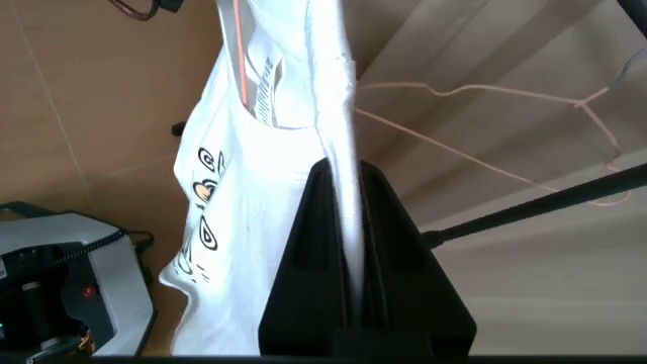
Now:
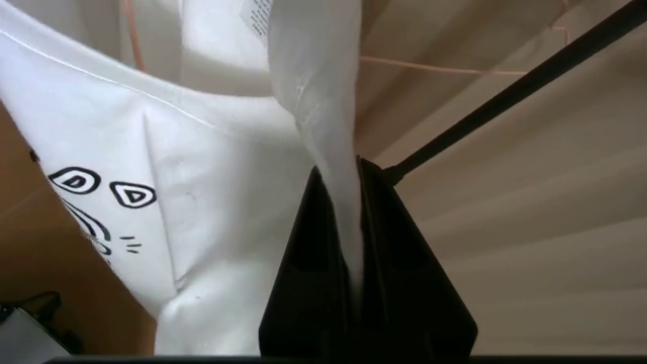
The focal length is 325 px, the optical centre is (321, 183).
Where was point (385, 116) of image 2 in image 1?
[456, 184]
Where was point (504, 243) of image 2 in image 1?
[543, 346]
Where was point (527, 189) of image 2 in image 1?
[576, 298]
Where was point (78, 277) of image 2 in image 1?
[168, 230]
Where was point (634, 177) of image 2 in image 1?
out of view
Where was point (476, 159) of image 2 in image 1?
[532, 251]
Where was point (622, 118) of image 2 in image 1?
out of view
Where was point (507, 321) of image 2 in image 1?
out of view
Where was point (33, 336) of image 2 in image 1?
[129, 259]
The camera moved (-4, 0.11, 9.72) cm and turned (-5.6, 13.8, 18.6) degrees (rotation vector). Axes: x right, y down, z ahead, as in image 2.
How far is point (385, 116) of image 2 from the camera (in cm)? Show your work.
In image 1: (456, 184)
Lens distortion: small
With the camera's turn undone = (456, 184) rotated by (5.6, -13.8, -18.6) degrees = (362, 125)
Parallax in x = 362 - 385 = -23 px
Pixels from centre = 362 - 321 = 41 px
Depth = (focal length * move right - pixels from centre * move ahead) / parallax = (325 * (-4) - 41 * 9.72) / (-23) = (-1300 - 398.52) / (-23) = -1698.52 / (-23) = 73.8 cm
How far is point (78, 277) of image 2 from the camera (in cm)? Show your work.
In image 1: (168, 230)
Lens distortion: small
With the camera's turn undone = (168, 230) rotated by (5.6, -13.8, -18.6) degrees = (86, 269)
Parallax in x = 86 - 78 = 8 px, too small to triangulate
Depth by eye ~ 90.9 cm
